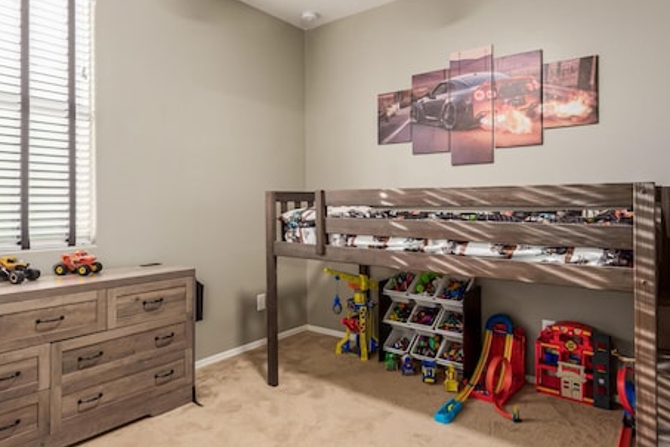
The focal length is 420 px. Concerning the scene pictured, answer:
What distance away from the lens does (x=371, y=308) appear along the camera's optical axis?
3.32 metres

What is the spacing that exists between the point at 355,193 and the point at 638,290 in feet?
4.32

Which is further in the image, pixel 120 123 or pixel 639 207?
pixel 120 123

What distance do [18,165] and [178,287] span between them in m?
1.07

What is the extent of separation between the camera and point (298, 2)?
3327 mm

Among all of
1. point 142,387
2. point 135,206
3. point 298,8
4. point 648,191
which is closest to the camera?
point 648,191

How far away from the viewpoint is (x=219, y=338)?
3.22 metres

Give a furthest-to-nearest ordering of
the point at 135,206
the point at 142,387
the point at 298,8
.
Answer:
the point at 298,8 > the point at 135,206 > the point at 142,387

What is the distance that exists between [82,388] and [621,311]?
9.64ft

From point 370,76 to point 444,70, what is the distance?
663mm

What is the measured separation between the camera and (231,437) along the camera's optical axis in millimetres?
2161

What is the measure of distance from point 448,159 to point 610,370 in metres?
1.62

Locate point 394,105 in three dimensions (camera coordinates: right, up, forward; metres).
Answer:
(0.47, 0.95, 3.34)

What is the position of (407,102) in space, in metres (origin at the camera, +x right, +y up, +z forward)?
(0.57, 0.95, 3.27)

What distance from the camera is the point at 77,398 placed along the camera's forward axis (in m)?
2.06

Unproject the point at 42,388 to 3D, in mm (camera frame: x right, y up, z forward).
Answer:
(-1323, -739, 1952)

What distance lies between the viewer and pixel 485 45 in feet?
9.44

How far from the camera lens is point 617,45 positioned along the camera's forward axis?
2.43 metres

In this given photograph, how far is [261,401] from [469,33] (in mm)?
2798

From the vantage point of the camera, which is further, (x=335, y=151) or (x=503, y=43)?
(x=335, y=151)

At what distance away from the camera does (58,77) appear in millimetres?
2404

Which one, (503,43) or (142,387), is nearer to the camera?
(142,387)

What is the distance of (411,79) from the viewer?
324 centimetres
